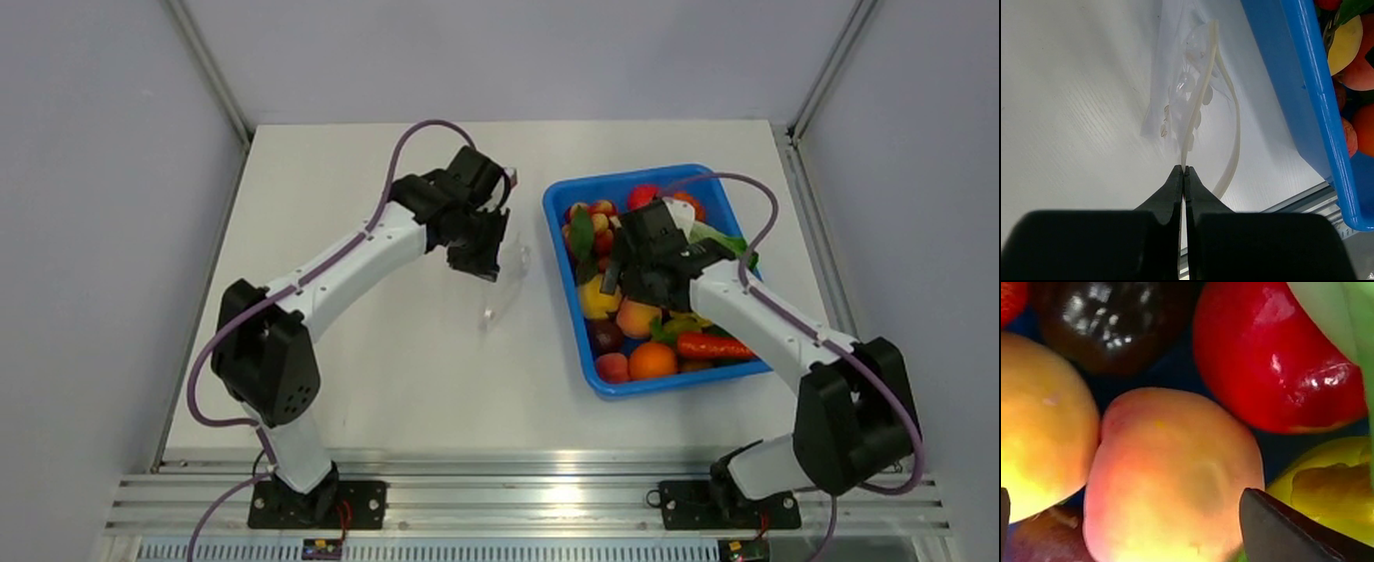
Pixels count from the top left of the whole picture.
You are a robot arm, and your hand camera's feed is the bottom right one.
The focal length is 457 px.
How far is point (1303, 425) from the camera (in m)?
0.160
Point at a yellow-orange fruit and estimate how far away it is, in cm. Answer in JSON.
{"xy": [1007, 420], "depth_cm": 15.7}
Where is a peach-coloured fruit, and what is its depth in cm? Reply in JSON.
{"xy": [1172, 484], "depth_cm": 15.3}
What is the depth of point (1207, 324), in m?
0.165
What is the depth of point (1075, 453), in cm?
17.1
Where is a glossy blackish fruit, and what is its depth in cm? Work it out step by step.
Pixel: (1113, 296)
Opposite edges: (1031, 283), (1187, 324)
Apparent size = sqrt((1187 - 1031)^2 + (324 - 283)^2) = 161 px
Physical size: about 6.1 cm
Depth = focal length * physical size / apparent size = 457 * 6.1 / 161 = 17.3 cm
